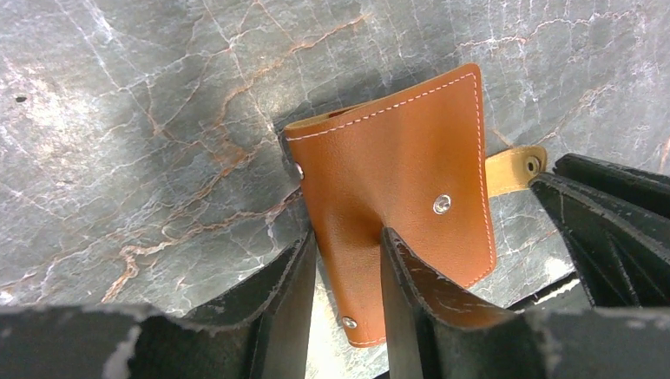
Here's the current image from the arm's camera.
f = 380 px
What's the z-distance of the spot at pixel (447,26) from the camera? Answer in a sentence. Looking through the camera, the spot at pixel (447,26) is about 14.9 centimetres away.
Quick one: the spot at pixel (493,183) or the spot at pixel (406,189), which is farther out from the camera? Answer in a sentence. Out of the spot at pixel (406,189) and the spot at pixel (493,183), the one further from the camera is the spot at pixel (493,183).
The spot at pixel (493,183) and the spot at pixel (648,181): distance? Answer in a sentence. The spot at pixel (493,183) and the spot at pixel (648,181) sit about 5.8 centimetres from each other.
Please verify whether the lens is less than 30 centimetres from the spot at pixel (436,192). Yes
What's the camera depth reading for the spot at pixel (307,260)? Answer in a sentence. From the lens, the spot at pixel (307,260) is about 12.2 centimetres away.
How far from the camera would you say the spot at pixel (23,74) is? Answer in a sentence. The spot at pixel (23,74) is at a depth of 10.1 centimetres.
